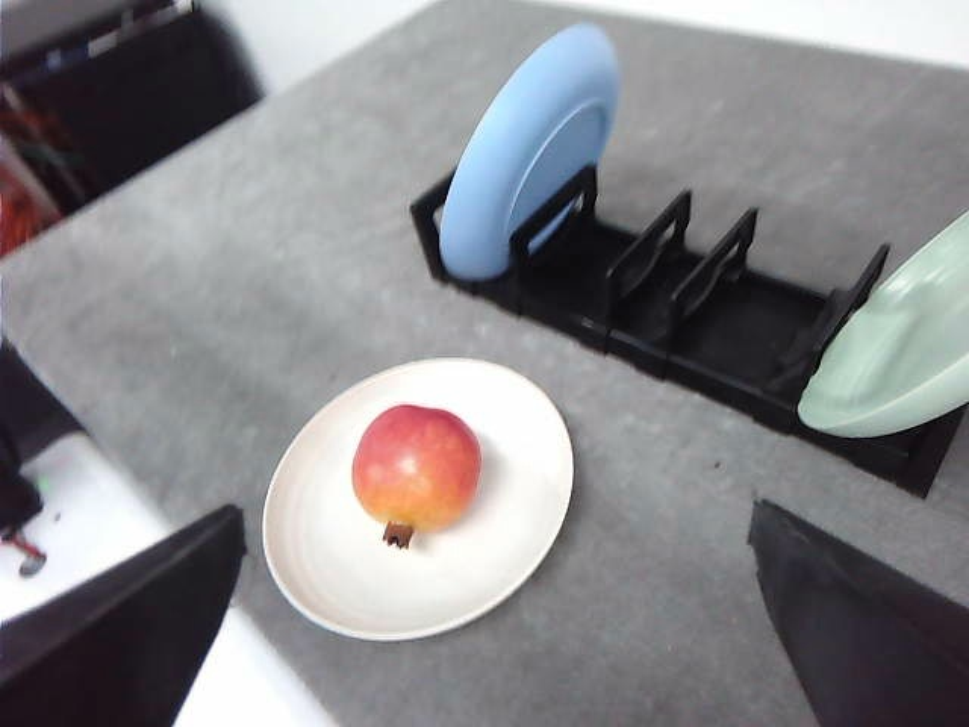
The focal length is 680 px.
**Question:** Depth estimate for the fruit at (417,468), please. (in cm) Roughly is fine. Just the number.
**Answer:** 39

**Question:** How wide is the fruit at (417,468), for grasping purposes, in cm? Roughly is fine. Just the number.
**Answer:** 8

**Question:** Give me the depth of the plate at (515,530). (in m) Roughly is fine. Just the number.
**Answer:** 0.42

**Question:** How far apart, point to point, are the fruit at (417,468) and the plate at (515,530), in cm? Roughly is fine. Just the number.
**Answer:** 8

